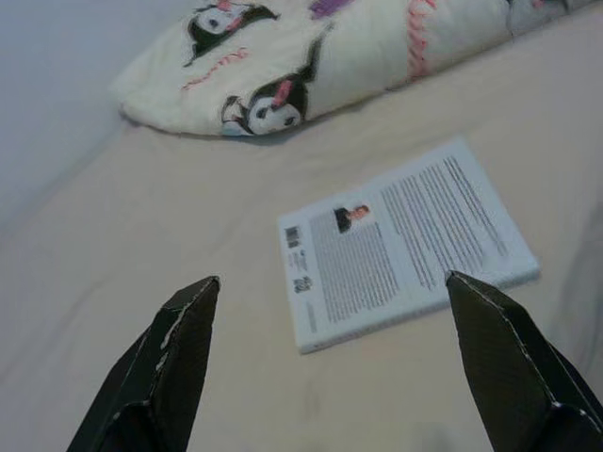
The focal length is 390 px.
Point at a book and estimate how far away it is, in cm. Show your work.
Location: (400, 245)
Endpoints: (286, 277), (503, 206)
Size in the image = √((503 − 286)² + (277 − 206)²) = 228 px
Actual size ≈ 20.1 cm
Distance from the camera = focal length × actual size ÷ size in the image = 390 × 20.1 ÷ 228 = 34.4 cm
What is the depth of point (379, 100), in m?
0.532
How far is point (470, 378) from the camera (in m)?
0.100
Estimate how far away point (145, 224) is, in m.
0.575
